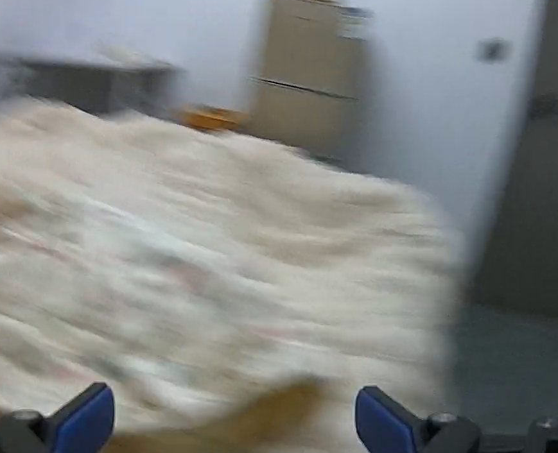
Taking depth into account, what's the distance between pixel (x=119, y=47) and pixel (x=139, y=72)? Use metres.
0.23 meters
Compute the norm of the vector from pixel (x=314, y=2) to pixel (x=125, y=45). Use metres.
1.09 meters
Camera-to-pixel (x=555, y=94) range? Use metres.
1.80 meters
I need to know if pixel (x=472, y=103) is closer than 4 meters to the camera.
Yep
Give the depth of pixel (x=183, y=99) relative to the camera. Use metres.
2.24 meters
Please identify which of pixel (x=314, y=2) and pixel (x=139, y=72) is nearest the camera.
Pixel (x=314, y=2)
